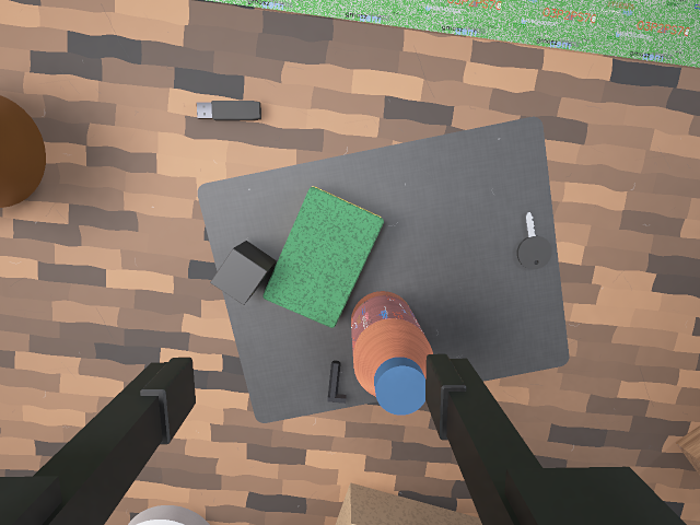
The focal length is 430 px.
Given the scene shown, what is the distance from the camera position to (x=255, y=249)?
0.347 meters

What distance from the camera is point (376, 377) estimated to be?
0.249 m

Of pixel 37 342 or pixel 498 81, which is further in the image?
pixel 37 342

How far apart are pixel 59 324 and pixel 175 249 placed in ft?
0.394

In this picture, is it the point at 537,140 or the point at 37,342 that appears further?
the point at 37,342

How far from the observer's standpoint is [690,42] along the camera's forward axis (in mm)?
1072

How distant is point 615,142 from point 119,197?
1.313 ft

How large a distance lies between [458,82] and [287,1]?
2.913 feet

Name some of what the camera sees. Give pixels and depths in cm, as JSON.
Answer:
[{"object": "USB stick", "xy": [229, 111], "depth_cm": 32.9}, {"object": "sponge", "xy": [323, 257], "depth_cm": 33.4}, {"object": "hex key", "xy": [335, 384], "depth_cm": 37.2}, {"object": "bottle", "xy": [389, 352], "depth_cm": 26.1}, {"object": "block", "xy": [243, 271], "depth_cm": 31.5}]

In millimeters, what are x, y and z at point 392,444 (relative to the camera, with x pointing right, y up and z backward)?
(38, -165, -391)

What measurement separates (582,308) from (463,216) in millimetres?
133

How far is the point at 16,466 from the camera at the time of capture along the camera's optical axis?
0.389 metres

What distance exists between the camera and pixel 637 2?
3.458ft

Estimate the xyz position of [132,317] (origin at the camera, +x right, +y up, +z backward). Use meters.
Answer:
(-0.184, -0.047, -0.366)

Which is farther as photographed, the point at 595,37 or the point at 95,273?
the point at 595,37

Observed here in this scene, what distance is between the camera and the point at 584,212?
0.357m

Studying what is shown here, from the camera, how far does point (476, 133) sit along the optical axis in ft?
1.128

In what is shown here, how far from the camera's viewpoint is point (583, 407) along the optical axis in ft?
1.273
